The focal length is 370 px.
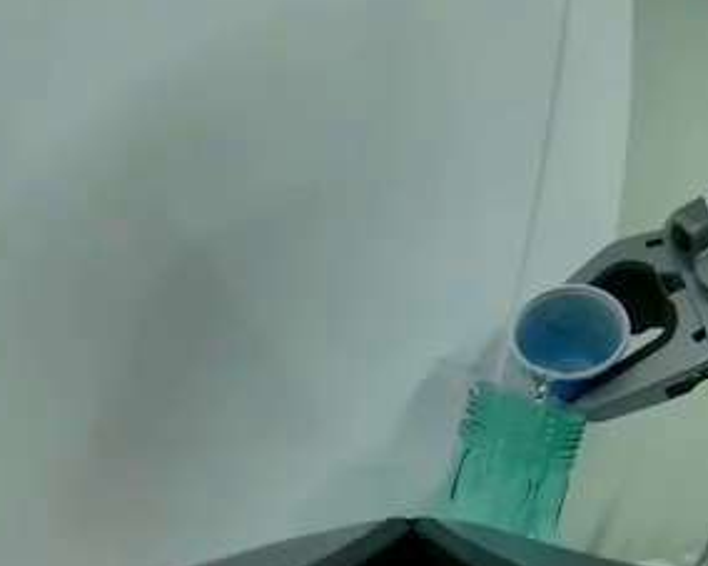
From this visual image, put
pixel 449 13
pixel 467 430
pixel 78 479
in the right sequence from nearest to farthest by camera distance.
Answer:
pixel 467 430
pixel 78 479
pixel 449 13

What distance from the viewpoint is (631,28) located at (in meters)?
0.35

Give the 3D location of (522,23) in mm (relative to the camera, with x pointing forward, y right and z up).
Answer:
(328, 161, 271)

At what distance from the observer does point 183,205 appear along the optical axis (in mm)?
286

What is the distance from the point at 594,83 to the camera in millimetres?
329

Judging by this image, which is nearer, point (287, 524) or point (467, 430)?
point (467, 430)

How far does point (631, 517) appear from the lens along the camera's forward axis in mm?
415

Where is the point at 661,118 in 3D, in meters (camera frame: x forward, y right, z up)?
(0.497, 0.505, 0.300)

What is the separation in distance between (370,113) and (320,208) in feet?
0.30

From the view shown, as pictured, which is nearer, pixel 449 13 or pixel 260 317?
pixel 260 317

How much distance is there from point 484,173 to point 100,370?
1.152 feet

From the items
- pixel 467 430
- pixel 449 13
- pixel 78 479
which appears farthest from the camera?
pixel 449 13

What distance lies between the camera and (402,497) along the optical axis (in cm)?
27.5

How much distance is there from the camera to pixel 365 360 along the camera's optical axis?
0.933 ft

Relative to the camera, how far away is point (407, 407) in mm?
283

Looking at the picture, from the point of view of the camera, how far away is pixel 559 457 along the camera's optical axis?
0.15 meters

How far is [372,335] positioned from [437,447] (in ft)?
0.35

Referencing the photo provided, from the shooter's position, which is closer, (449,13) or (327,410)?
(327,410)

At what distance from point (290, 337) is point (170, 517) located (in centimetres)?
18.0

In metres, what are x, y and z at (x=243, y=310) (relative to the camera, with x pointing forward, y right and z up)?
(0.281, -0.084, -0.020)

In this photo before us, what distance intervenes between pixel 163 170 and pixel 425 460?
1.025 ft

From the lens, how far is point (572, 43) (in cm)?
33.2

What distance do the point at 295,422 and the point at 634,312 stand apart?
0.862 ft
